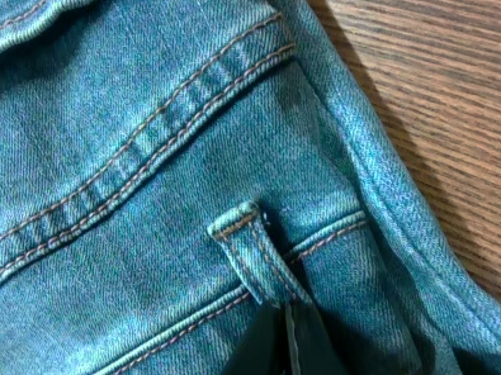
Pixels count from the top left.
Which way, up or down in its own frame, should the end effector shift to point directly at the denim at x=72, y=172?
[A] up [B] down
A
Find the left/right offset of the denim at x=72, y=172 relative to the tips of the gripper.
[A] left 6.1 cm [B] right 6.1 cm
A
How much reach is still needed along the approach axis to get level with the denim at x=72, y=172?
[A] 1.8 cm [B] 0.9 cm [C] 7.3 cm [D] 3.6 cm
D
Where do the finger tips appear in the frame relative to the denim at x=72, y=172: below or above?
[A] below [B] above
A
